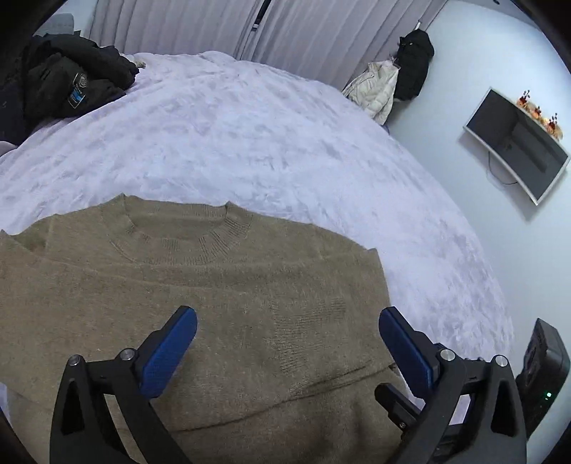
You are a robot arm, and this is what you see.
I want to know how far the spot at pixel [155, 150] is from the camera.
(1) 275 mm
(2) 435 mm
=> (1)
Please report the distance between the lens and the spot at pixel [230, 193].
(1) 517 mm
(2) 282 mm
=> (2)
Does the camera see the spot at pixel [398, 117] from a shorter distance than the spot at pixel [106, 312]?
(1) Yes
(2) No
=> (2)
the depth at the spot at pixel [145, 357]?
(1) 129 mm
(2) 60 mm
=> (2)
Seen from the camera, which is farther off, the spot at pixel [309, 84] or the spot at pixel [301, 272]?
(1) the spot at pixel [301, 272]
(2) the spot at pixel [309, 84]
=> (2)
how far away is the spot at pixel [230, 193] from the spot at pixel [398, 117]
(1) 4154 mm
(2) 2008 mm
(3) 971 mm
(4) 8594 mm
=> (2)
Distance of the spot at pixel [155, 150] relative to the spot at pixel [301, 272]?
(1) 284 mm
(2) 116 mm
(3) 181 mm
=> (1)
